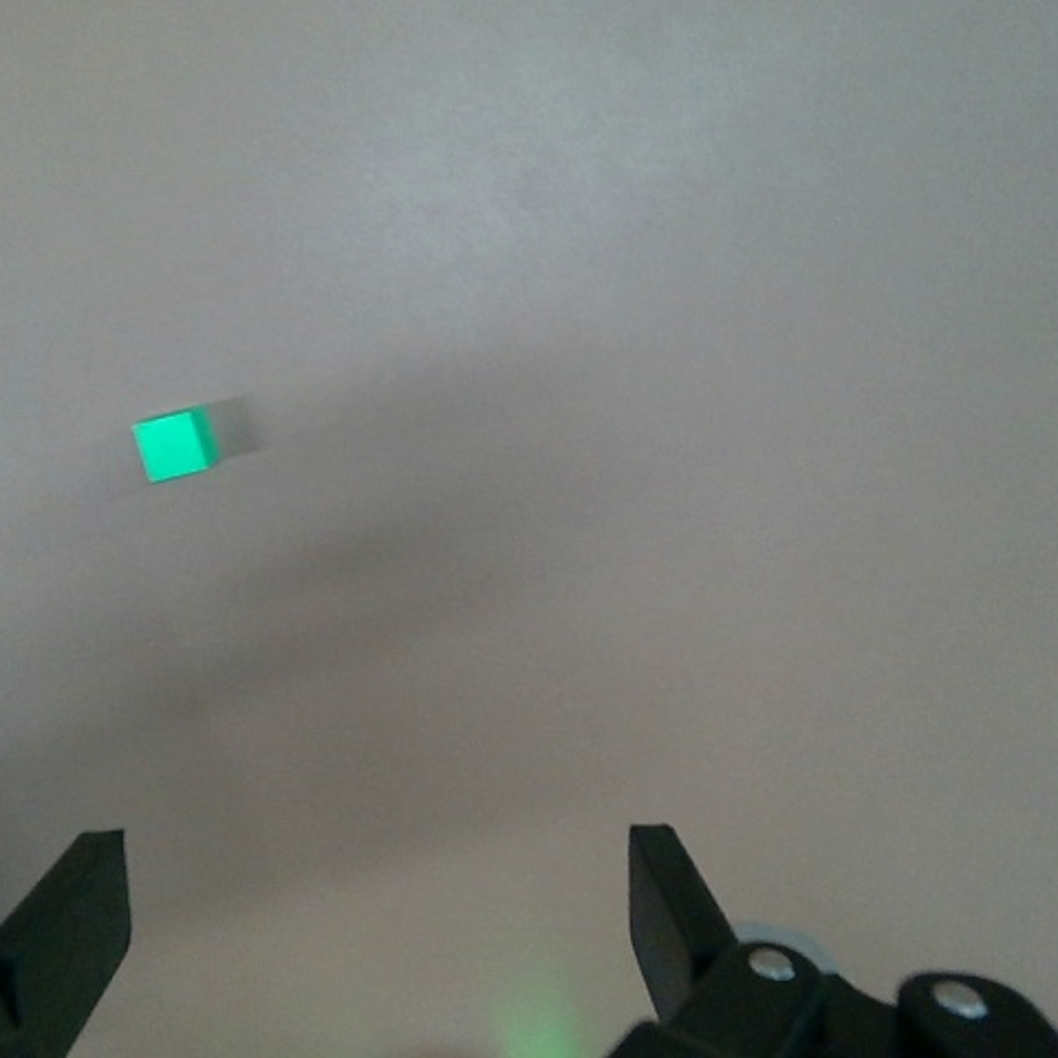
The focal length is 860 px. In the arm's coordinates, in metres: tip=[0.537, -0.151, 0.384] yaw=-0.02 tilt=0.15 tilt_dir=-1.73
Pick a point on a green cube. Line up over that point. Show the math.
Green cube: at (177, 441)
Spot straight below the gripper: (423, 469)
Gap right in the image: about -0.143 m
Gap up in the image: about 0.025 m
Image right, in the arm's axes = (cos(yaw), sin(yaw)) = (cos(-0.02), sin(-0.02)) = (1.000, -0.020)
Image up, in the arm's axes = (-sin(yaw), cos(yaw)) = (0.020, 1.000)
Move = gap right * image right + gap up * image up = -0.143 * (1.000, -0.020) + 0.025 * (0.020, 1.000) = (-0.142, 0.028) m
Target = tip + move = (0.537, -0.151) + (-0.142, 0.028) = (0.395, -0.123) m
Distance to move = sqrt((-0.142)^2 + 0.028^2) = 0.145 m
Lined up to begin with (within 0.02 m)? 0.145 >= 0.02, so no
